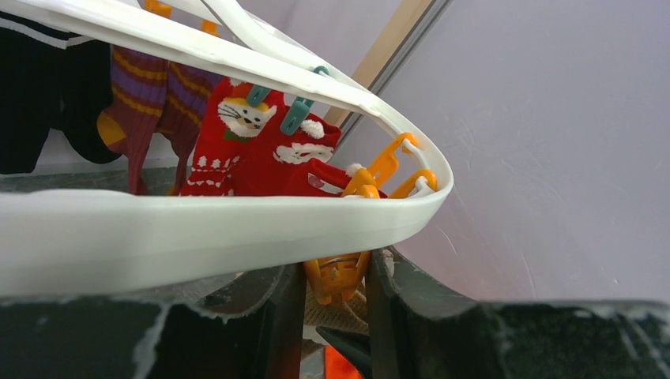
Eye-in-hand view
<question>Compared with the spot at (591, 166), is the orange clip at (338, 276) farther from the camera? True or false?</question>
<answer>False</answer>
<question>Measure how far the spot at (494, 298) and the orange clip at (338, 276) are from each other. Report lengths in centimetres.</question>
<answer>About 57.2 centimetres</answer>
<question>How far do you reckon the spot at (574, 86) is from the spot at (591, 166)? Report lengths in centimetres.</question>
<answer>About 11.7 centimetres</answer>
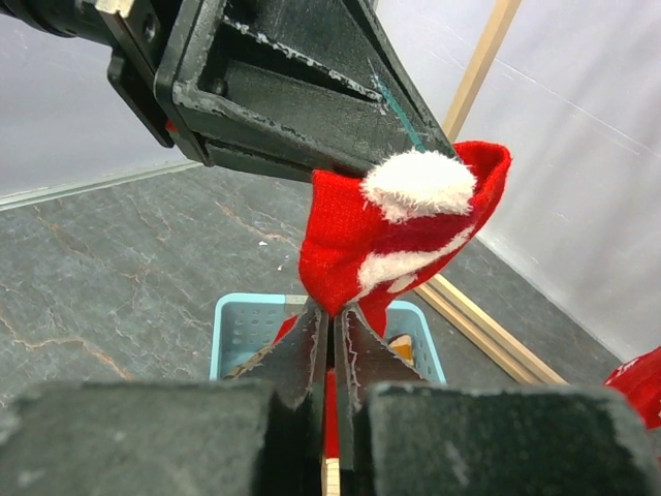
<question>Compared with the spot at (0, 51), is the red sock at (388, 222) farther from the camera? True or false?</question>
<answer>False</answer>
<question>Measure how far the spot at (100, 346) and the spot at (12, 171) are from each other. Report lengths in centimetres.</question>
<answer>About 31.9 centimetres</answer>
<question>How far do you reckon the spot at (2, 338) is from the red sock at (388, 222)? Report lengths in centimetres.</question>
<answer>About 47.2 centimetres</answer>
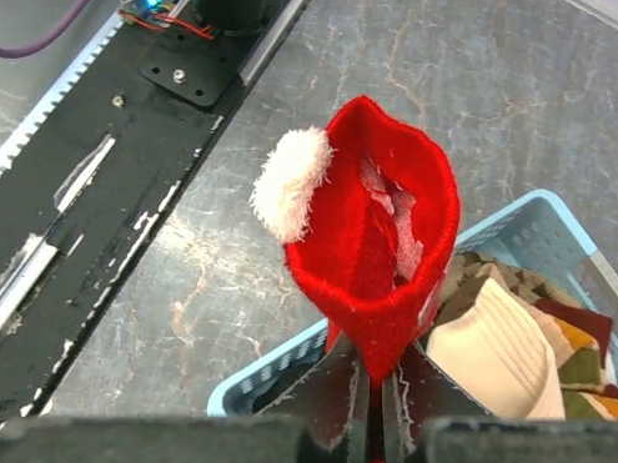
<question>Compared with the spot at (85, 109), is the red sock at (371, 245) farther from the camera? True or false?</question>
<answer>False</answer>
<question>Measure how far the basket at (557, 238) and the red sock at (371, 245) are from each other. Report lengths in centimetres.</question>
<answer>About 33.4 centimetres</answer>
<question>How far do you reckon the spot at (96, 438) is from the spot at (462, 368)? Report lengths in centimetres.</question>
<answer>About 35.7 centimetres</answer>
